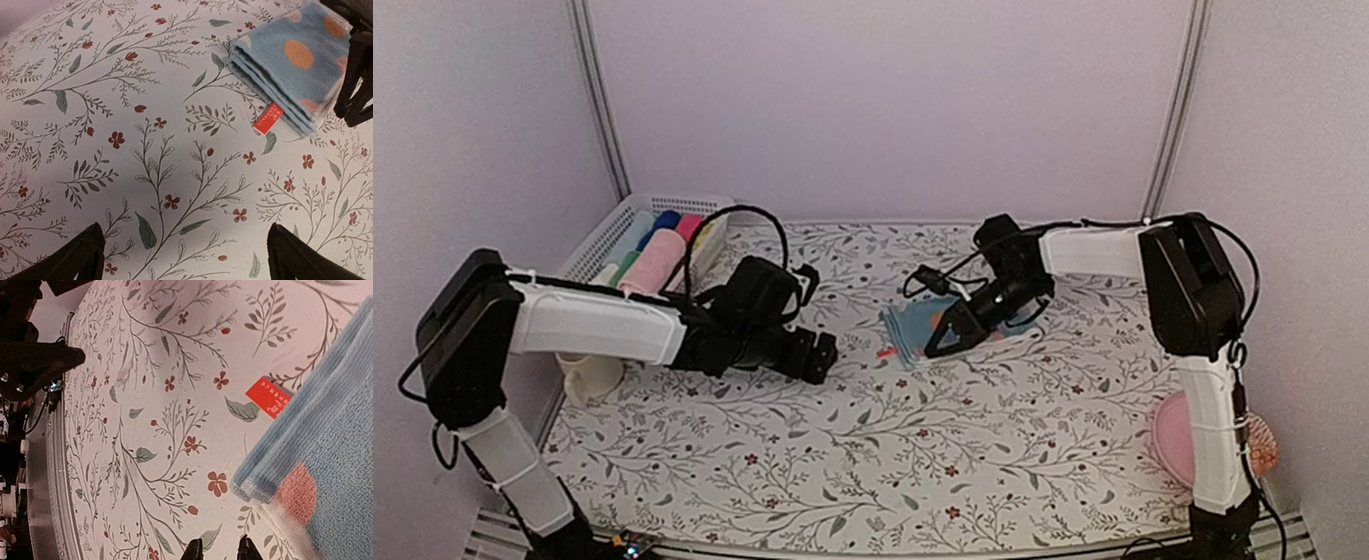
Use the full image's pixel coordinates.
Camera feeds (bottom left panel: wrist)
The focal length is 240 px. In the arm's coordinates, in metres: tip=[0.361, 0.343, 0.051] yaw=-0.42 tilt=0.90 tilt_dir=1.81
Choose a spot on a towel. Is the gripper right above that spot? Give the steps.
Towel: pixel (372, 440)
Where the gripper would land: (264, 530)
Offset right in the image ≈ 0.061 m
Offset up in the image ≈ 0.043 m
Image right, in the arm's axes = (cos(yaw), sin(yaw)) = (cos(-0.42), sin(-0.42)) = (0.913, -0.408)
Image up, in the arm's axes = (-sin(yaw), cos(yaw)) = (0.408, 0.913)
Move = offset right * image right + offset up * image up = 0.061 * (0.913, -0.408) + 0.043 * (0.408, 0.913) = (0.073, 0.014) m
Goal = tip + move = (0.361, 0.343) + (0.073, 0.014) = (0.434, 0.357) m
Length of the move = sqrt(0.073^2 + 0.014^2) = 0.074 m
Lined up (within 0.02 m)? 0.074 >= 0.02, so no
